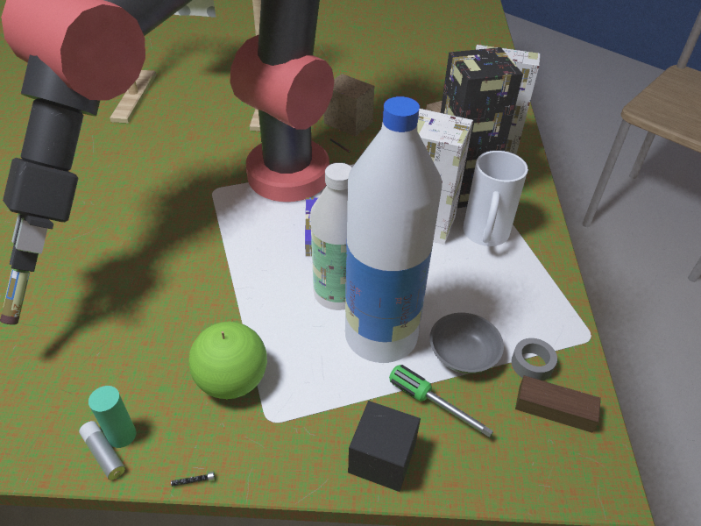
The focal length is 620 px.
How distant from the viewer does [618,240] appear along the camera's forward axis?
213.7 centimetres

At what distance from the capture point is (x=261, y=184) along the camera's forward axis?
89.5 centimetres

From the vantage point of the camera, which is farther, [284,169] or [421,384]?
[284,169]

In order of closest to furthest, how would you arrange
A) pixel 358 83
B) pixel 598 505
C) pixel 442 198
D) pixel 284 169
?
pixel 598 505 < pixel 442 198 < pixel 284 169 < pixel 358 83

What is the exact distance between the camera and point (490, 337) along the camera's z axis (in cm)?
72.5

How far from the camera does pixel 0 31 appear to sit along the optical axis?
1268mm

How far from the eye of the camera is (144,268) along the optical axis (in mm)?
813

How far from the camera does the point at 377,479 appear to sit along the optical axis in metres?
0.607

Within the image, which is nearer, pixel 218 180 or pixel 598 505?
pixel 598 505

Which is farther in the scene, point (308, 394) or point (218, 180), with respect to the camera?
point (218, 180)

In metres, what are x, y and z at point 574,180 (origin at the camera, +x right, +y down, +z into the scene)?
(0.857, -0.317, 2.368)

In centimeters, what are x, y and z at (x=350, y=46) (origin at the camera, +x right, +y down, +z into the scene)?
(-0.1, -43.7, 125.0)

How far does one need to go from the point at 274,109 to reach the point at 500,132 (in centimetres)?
30.1

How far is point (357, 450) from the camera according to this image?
0.581 meters

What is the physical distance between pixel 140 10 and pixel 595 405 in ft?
2.044

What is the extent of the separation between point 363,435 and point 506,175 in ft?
1.391

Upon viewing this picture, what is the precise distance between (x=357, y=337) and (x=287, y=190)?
285mm

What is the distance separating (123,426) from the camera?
61.6 cm

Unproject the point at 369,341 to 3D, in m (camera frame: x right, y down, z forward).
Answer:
(0.021, 0.088, 0.691)

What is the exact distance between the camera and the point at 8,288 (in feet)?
2.110

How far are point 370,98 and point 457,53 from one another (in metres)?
0.242

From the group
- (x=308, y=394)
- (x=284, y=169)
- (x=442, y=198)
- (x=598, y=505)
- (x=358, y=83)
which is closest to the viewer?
(x=598, y=505)

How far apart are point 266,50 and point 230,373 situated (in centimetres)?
41.1
